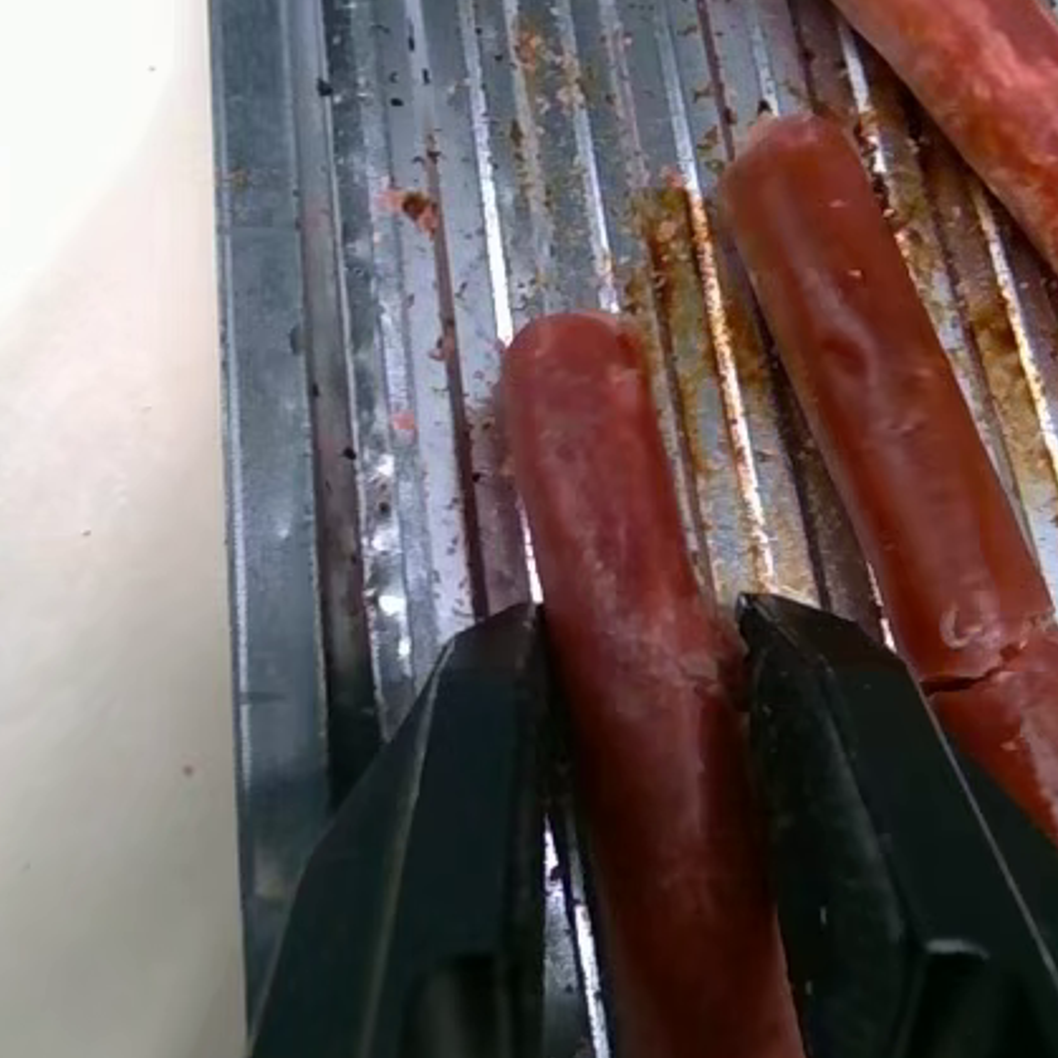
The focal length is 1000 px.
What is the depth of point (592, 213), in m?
0.119
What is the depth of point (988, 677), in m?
0.096
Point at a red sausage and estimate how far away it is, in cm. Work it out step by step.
Position in the image: (1006, 683)
Endpoints: (867, 550), (1001, 491)
Apparent size = √((1001 − 867)² + (550 − 491)²) = 146 px
Physical size ≈ 1.5 cm
Distance from the camera = focal length × physical size ÷ apparent size = 1000 × 1.5 ÷ 146 = 10.3 cm
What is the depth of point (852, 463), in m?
0.105
